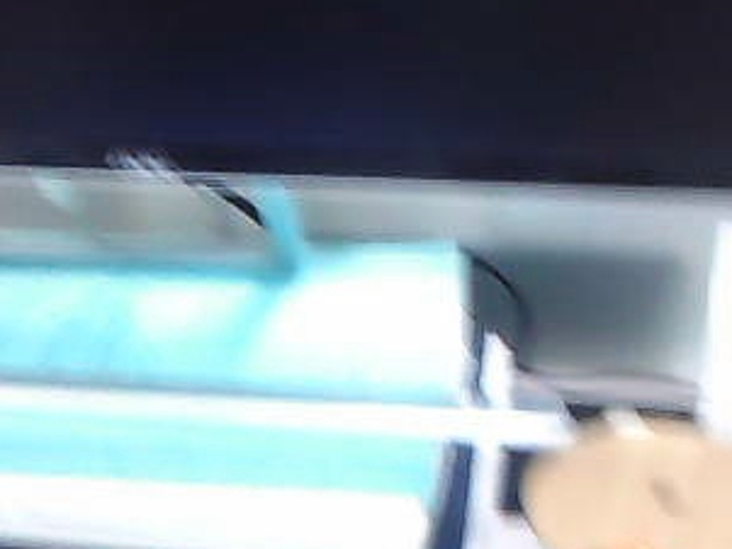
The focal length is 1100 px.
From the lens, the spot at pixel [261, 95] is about 0.442 metres away.
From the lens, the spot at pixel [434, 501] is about 0.456 metres away.
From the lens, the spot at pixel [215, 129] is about 0.451 metres away.
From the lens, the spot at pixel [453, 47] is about 0.423 metres away.
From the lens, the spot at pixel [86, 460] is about 0.449 metres away.
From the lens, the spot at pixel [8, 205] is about 0.620 metres away.
